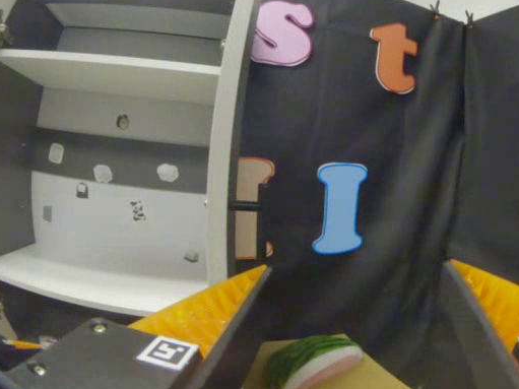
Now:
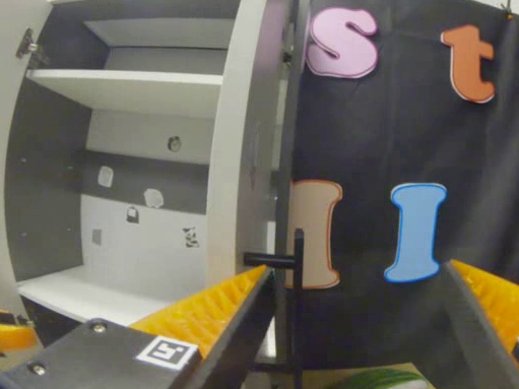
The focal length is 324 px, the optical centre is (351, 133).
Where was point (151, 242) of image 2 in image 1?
[100, 217]
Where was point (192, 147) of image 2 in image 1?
[139, 125]
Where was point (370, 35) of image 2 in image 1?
[306, 27]
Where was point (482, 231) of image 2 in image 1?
[401, 209]
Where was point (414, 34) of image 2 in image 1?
[346, 28]
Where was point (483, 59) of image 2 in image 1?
[407, 55]
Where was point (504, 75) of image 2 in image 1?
[425, 70]
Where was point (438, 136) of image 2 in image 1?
[360, 122]
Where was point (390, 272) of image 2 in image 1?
[318, 244]
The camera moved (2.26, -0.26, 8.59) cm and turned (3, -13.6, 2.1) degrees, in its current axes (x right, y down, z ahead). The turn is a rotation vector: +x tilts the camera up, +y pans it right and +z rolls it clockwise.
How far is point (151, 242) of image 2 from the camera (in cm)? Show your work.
Match in image 1: (100, 217)
Lens distortion: too large to triangulate
Estimated depth ≈ 59.9 cm
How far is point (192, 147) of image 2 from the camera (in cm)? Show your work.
Match in image 1: (139, 125)
Lens distortion: too large to triangulate
Estimated depth ≈ 65.4 cm
